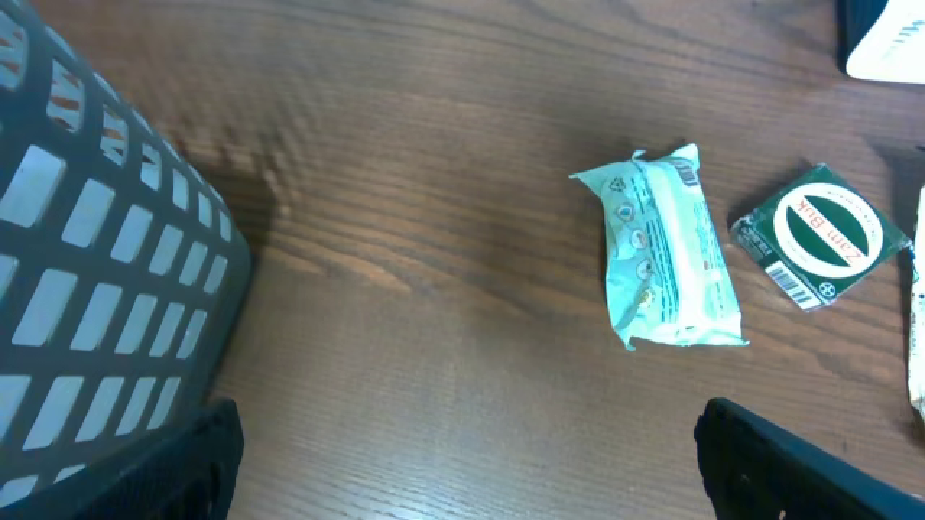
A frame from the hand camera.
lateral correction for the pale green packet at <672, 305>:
right
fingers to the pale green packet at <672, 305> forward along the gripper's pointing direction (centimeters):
14.1
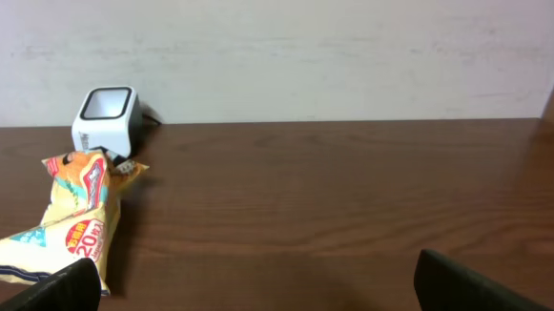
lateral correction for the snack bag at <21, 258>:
left
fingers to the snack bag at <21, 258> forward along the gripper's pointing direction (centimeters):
13.1
